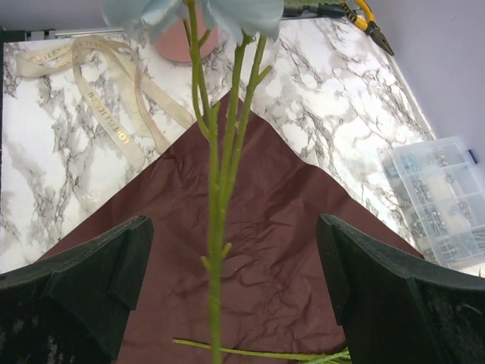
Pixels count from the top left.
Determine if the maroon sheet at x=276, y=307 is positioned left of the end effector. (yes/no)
no
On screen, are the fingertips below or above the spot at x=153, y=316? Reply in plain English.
The fingertips appear above the spot at x=153, y=316 in the image.
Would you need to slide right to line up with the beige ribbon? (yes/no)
no
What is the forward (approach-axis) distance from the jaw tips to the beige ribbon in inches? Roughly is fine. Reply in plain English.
The fingertips would draw even with the beige ribbon after a forward move of 15 in.
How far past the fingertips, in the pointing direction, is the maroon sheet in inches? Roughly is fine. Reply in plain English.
Projected onto the approach axis, the distance from the fingertips to the maroon sheet comes to 2 in.
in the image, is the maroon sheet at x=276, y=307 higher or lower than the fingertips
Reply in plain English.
The maroon sheet at x=276, y=307 is lower in the image.
